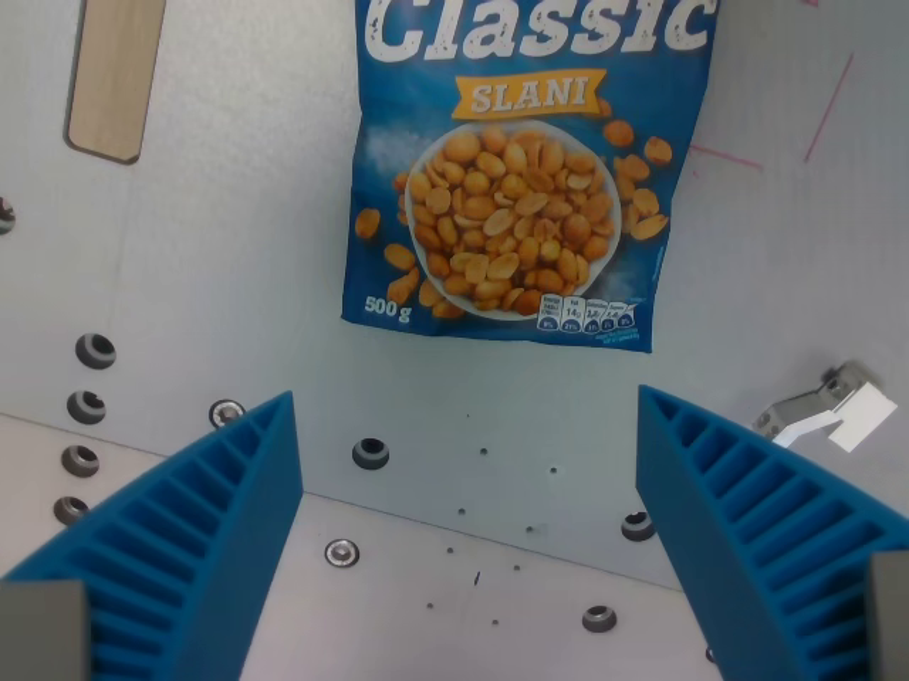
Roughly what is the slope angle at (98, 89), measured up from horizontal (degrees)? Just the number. 1
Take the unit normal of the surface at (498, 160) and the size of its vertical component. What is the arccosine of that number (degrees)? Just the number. 10
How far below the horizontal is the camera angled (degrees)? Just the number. 65
